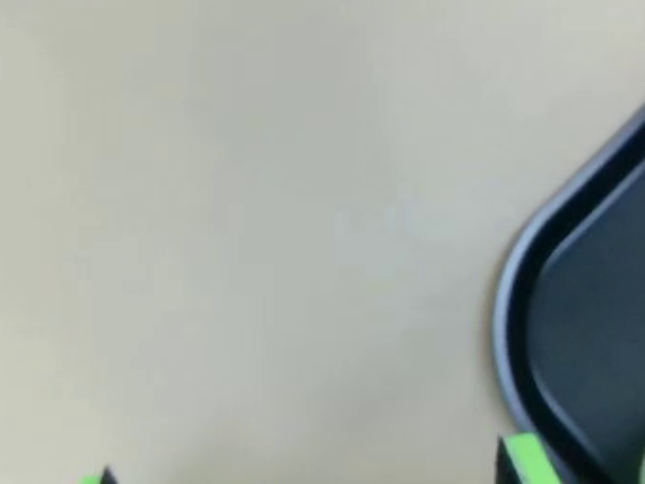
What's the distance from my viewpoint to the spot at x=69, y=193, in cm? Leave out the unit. 26.9
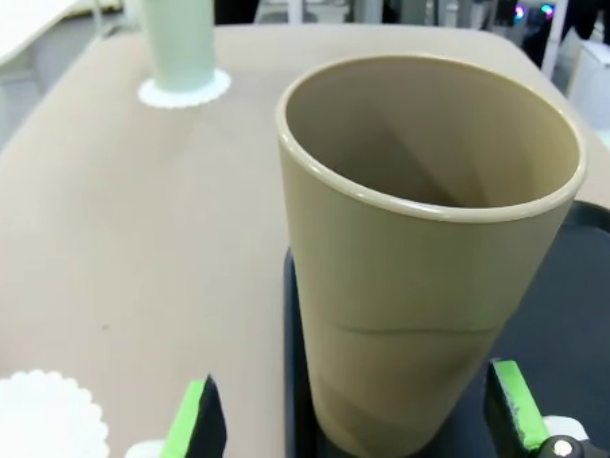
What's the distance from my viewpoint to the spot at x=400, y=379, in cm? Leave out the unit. 14.7
